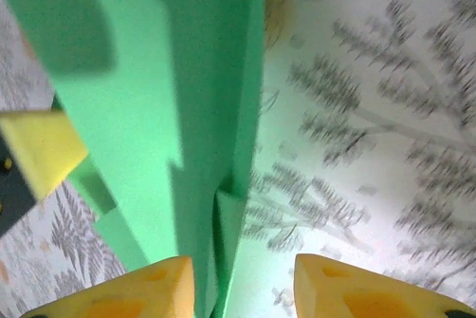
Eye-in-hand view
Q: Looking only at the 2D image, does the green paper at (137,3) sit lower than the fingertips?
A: no
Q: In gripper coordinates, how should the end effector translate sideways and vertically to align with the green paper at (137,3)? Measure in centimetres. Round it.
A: left 3 centimetres, then up 6 centimetres
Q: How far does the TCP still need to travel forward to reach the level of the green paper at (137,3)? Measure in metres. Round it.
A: 0.05 metres
